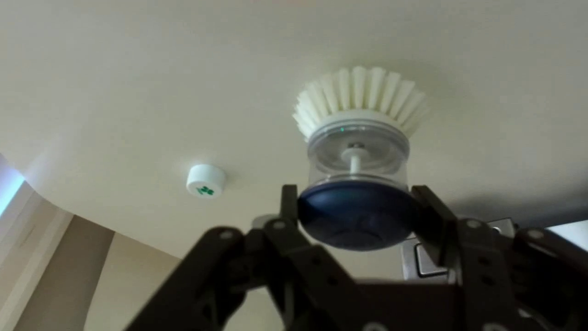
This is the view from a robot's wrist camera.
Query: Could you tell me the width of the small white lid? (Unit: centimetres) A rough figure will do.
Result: 3 centimetres
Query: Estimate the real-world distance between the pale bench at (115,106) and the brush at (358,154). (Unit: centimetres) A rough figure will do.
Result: 17 centimetres
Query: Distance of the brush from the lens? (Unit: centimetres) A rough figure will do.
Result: 16 centimetres
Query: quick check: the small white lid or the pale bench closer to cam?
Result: the pale bench
